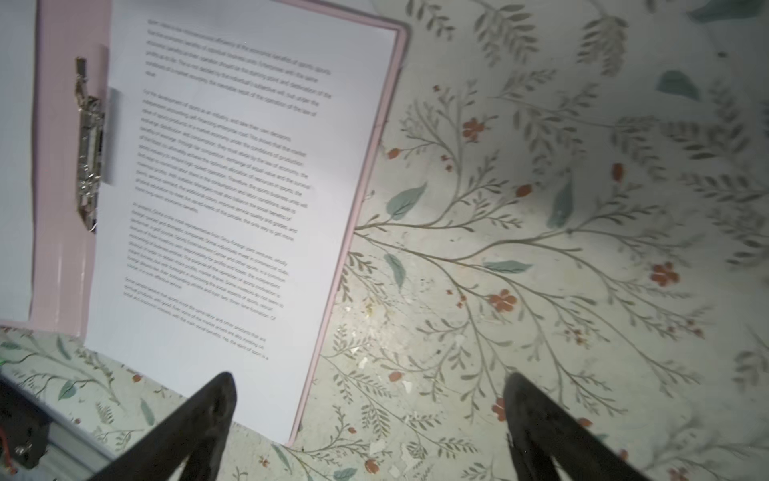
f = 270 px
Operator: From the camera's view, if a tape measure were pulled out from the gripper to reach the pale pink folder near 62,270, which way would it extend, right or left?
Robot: left
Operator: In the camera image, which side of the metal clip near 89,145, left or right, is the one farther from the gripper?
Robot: left
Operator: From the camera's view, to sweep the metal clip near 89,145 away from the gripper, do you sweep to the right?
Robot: no
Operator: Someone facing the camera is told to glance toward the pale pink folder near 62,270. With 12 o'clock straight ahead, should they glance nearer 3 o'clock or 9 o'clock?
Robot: 3 o'clock
